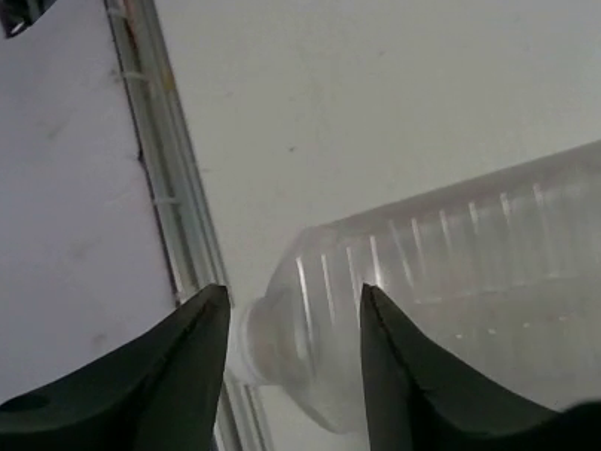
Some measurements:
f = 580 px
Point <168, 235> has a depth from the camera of 369 millimetres.
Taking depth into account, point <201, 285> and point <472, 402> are 294 millimetres apart.
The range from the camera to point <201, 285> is 357 millimetres.
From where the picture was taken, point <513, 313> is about 248 millimetres away.
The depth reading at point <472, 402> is 75 millimetres.
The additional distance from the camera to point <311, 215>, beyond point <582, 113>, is 74 millimetres.
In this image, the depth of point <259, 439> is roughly 321 millimetres.
